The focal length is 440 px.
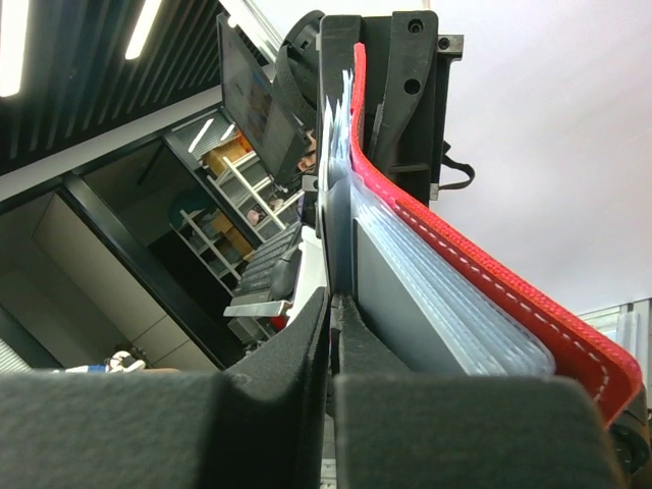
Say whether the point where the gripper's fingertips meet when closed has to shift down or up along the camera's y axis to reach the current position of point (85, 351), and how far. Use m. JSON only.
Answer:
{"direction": "down", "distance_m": 0.929}

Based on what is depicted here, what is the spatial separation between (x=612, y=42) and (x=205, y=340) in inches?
155.51

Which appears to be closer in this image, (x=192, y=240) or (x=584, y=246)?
(x=584, y=246)

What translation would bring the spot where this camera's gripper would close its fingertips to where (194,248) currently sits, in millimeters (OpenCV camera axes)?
(-1335, 16, 4393)

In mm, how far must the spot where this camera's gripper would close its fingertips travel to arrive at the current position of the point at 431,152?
115

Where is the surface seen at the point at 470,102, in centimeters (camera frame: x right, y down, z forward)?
(20.2, -19.9, 59.8)

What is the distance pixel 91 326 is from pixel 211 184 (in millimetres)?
1708

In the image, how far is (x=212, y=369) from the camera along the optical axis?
4024 millimetres

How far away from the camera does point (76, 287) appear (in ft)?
13.782

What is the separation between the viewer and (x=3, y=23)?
2.207 meters

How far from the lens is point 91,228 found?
384.6 cm

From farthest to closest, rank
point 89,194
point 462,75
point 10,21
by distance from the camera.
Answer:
point 89,194
point 10,21
point 462,75

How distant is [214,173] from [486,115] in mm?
4069

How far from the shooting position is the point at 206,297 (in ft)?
14.387

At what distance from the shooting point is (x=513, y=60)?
1.768ft

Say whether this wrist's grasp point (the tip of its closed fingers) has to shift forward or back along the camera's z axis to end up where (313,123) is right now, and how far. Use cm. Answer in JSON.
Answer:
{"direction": "forward", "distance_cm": 19.0}

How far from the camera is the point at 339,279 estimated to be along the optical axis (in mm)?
137

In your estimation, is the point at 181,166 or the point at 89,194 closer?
the point at 89,194

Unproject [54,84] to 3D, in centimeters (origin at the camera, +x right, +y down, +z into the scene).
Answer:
(-183.3, -108.9, 304.8)

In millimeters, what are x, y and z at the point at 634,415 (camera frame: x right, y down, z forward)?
(255, 141, 345)

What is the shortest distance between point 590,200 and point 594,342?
1.972 feet

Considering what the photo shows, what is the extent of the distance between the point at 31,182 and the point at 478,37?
12.815 ft

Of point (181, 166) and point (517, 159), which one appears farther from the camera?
point (181, 166)

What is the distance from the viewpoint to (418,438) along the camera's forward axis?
30 millimetres

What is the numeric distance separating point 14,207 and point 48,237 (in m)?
0.633

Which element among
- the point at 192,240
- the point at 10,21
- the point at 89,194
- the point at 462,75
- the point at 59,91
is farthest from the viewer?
the point at 192,240

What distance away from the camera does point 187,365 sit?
13.391 ft
